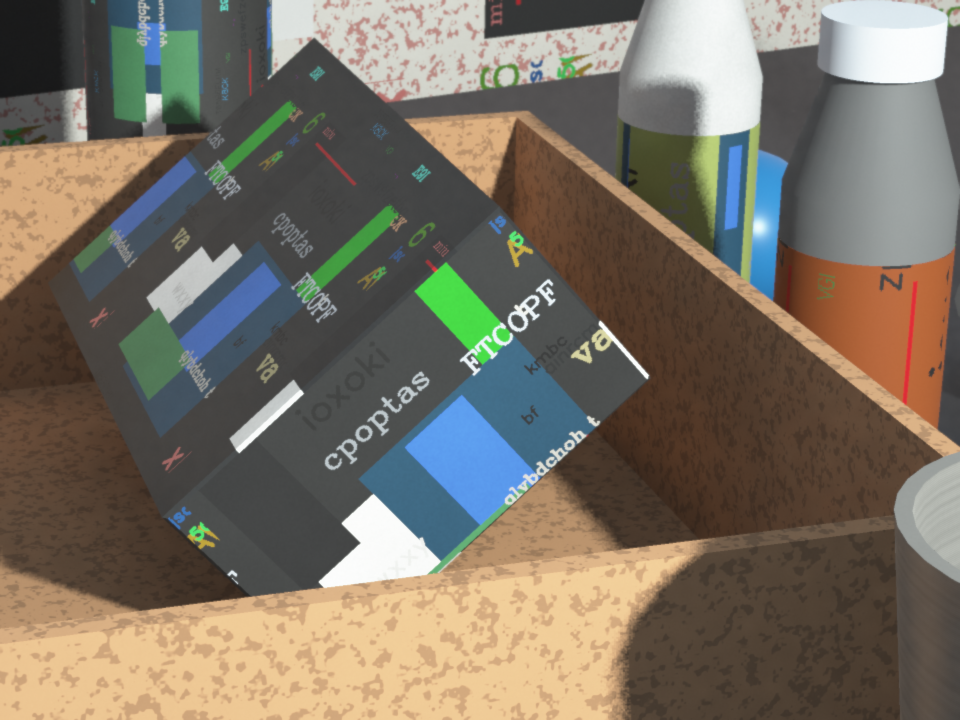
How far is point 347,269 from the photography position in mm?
550

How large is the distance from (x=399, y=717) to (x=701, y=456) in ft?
0.634

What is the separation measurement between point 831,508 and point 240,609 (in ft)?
0.565

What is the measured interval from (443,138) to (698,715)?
0.299 m

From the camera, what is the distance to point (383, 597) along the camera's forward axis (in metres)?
0.430

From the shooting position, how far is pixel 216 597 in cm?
58.6

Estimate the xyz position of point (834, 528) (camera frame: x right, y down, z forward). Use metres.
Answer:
(0.067, 0.032, 0.460)

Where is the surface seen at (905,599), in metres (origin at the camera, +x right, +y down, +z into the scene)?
(0.069, 0.039, 0.391)

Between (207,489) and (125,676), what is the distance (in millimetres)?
109

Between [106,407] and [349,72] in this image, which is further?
[106,407]

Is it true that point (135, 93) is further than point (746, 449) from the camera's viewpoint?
Yes

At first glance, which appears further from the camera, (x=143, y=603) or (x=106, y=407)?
(x=106, y=407)

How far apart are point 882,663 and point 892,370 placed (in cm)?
13.4

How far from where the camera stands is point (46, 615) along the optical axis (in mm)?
576

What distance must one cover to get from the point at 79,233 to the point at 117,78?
3.04 inches

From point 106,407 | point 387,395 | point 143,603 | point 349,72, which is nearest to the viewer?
point 387,395

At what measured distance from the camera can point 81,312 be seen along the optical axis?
0.634m

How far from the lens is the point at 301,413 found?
0.526 m

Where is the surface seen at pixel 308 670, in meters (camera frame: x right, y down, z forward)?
(-0.030, 0.055, 0.431)

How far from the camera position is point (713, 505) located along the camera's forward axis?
61.1 cm

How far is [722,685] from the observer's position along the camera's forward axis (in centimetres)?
46.0

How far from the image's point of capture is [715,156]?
0.703 metres

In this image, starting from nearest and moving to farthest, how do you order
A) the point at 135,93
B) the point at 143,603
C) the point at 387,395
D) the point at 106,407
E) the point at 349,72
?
1. the point at 387,395
2. the point at 143,603
3. the point at 349,72
4. the point at 106,407
5. the point at 135,93
